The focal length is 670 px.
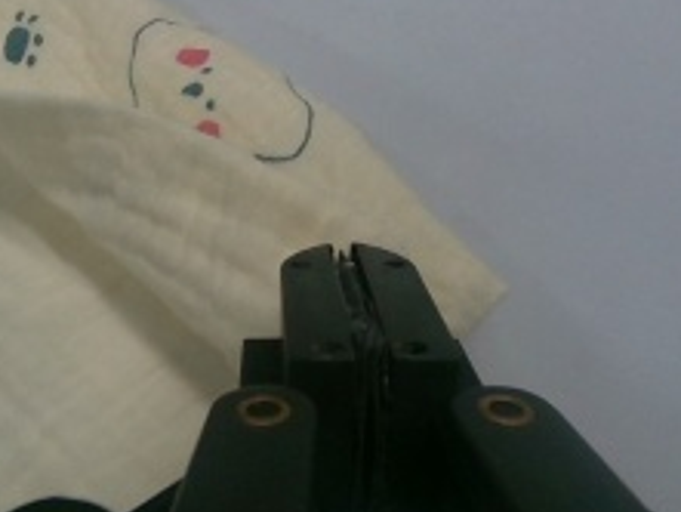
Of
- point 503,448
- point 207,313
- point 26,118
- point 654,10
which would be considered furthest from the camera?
point 654,10

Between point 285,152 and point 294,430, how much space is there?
106 millimetres

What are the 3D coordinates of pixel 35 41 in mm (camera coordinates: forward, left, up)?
(195, 92, 65)

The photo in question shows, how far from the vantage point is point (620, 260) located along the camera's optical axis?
0.543 ft

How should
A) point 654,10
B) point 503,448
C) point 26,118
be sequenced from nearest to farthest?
1. point 503,448
2. point 26,118
3. point 654,10

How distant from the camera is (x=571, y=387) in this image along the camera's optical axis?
0.493ft

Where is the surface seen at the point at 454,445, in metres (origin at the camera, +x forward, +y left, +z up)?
(0.071, -0.012, -0.020)

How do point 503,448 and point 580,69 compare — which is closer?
point 503,448

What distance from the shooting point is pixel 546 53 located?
19.8 centimetres

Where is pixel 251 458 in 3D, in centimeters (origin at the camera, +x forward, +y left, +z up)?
(6.4, 0.9, -1.9)

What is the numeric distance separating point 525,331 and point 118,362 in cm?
9.3

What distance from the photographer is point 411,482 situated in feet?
0.259

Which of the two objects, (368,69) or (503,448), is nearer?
(503,448)

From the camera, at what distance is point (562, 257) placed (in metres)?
0.166

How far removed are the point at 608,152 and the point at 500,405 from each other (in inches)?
4.97

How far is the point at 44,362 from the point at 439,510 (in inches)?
4.27

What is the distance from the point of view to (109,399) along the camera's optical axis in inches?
5.80

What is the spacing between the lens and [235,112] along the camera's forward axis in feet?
0.557

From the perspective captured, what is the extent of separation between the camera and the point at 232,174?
0.164 metres

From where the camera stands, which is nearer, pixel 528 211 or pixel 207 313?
pixel 207 313

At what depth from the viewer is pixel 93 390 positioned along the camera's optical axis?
148 millimetres

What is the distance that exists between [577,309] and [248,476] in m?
0.117

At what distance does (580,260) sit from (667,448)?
4.6 cm
